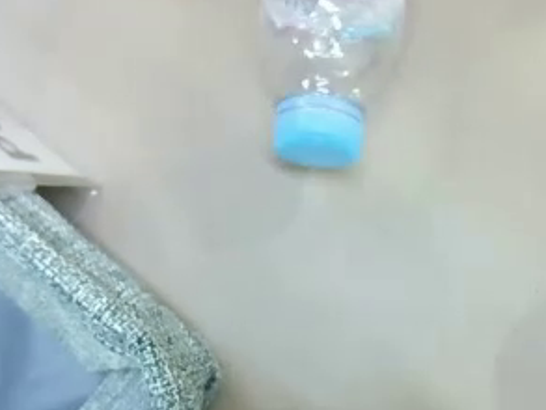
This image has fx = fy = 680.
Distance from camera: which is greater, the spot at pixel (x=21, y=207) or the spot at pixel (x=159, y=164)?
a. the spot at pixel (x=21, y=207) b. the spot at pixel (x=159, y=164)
b
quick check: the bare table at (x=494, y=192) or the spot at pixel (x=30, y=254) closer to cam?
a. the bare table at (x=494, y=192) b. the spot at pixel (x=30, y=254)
b
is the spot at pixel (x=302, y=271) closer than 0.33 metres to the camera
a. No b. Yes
b
